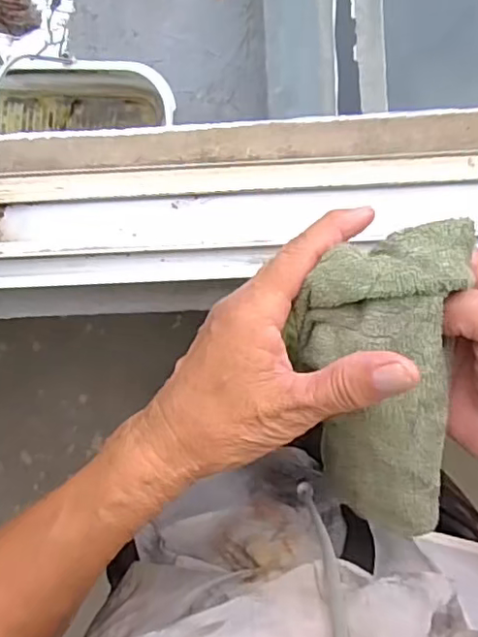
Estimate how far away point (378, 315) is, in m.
0.265
